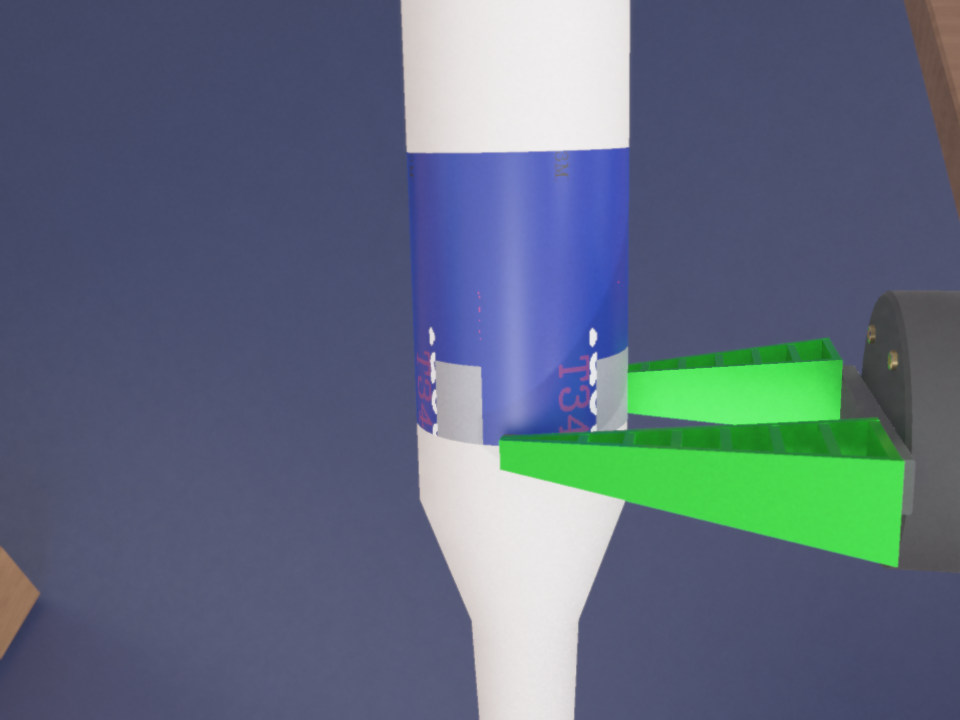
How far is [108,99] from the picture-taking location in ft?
5.16

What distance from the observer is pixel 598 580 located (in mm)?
1065

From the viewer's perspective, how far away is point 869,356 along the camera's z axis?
0.30 metres

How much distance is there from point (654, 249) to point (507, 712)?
3.554 ft

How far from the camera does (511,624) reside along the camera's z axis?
0.978ft

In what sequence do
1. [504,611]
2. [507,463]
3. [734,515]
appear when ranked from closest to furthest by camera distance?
[734,515] → [507,463] → [504,611]

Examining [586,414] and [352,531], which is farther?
[352,531]

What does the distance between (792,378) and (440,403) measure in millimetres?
110

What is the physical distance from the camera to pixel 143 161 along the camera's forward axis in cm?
148.5

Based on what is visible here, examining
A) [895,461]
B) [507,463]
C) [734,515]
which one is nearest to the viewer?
[895,461]

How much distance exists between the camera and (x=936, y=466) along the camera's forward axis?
0.25 meters

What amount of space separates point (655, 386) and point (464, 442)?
0.08 metres

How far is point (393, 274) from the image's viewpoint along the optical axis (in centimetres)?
133.4

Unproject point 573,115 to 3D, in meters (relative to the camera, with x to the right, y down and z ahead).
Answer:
(0.023, -0.060, 0.259)

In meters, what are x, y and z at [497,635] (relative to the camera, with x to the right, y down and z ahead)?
(0.005, 0.079, 0.303)

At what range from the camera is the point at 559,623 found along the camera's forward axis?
301 mm

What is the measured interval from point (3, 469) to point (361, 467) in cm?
40.0

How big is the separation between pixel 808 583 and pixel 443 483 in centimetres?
86.0

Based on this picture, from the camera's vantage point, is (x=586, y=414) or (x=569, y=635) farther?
(x=569, y=635)

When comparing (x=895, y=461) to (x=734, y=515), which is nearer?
(x=895, y=461)

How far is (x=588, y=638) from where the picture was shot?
102.8 cm

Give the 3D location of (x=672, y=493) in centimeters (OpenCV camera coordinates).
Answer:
(4.5, 3.1, 24.7)
